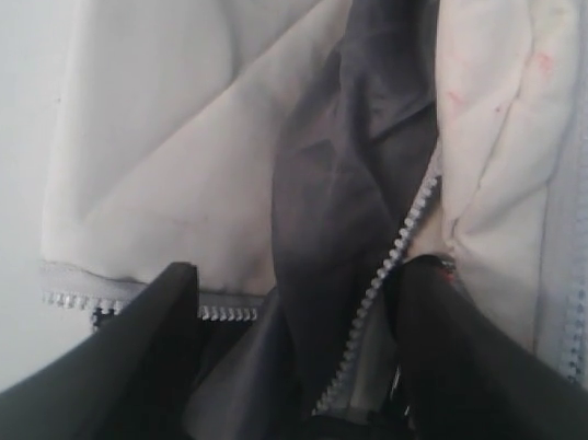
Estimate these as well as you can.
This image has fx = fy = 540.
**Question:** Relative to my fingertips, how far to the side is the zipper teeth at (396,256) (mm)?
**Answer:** 26 right

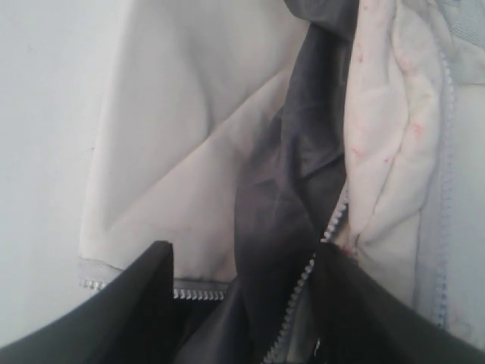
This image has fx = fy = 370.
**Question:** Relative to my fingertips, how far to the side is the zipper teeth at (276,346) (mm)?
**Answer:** 13 right

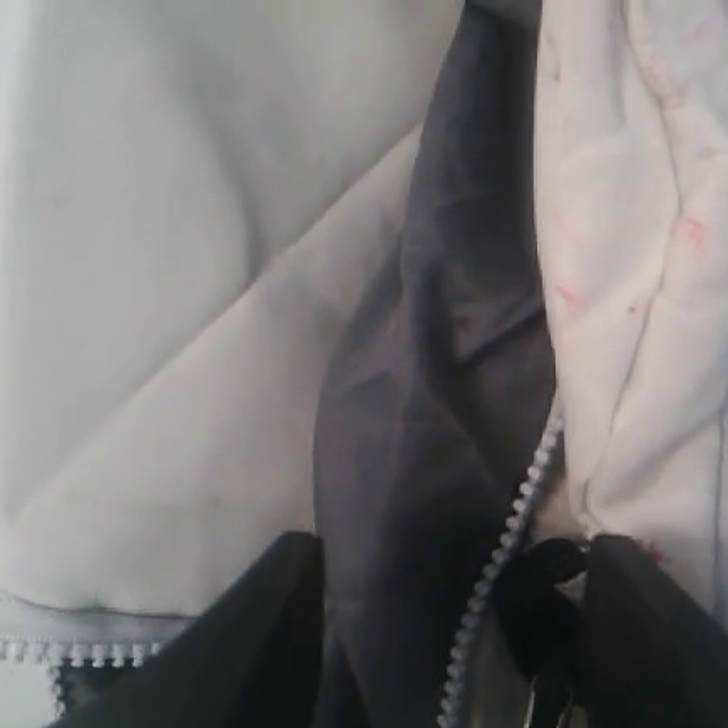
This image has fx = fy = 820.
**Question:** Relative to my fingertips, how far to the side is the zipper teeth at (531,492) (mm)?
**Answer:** 13 right

